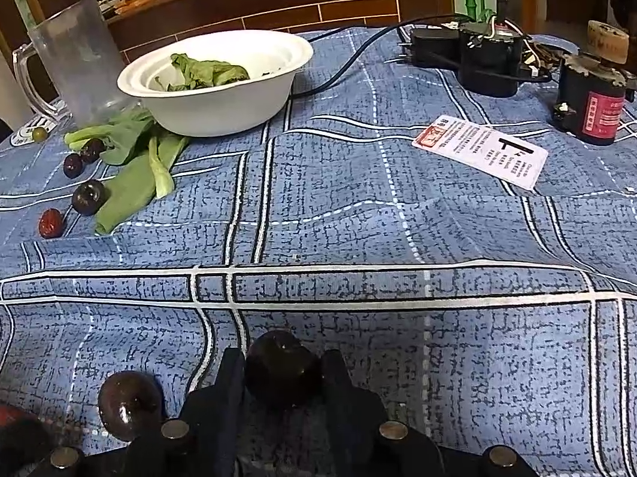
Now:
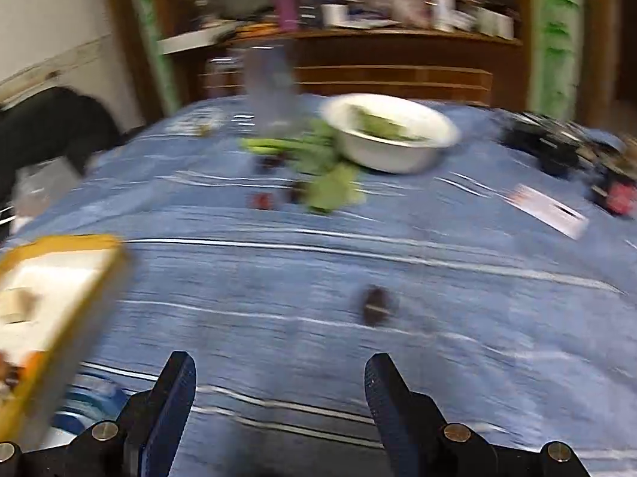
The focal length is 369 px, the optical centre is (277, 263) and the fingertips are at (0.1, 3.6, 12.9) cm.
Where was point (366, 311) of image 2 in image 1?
[119, 416]
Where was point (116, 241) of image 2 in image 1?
out of view
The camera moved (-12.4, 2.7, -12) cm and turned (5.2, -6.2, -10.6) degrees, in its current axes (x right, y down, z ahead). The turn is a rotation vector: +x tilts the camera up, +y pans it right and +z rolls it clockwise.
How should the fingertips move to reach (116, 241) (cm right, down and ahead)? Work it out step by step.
Match in image 1: out of view, so can't triangulate
Depth ≈ 30.8 cm
Right of the camera ≈ -14.5 cm
Down from the camera ≈ -2.0 cm
From the fingertips = (right, down, depth) - fingertips = (-14.5, -2.0, 30.8) - (0.1, 3.6, 12.9) = (-14.6, -5.6, 17.9) cm
If I closed now, would that point be between the fingertips? no
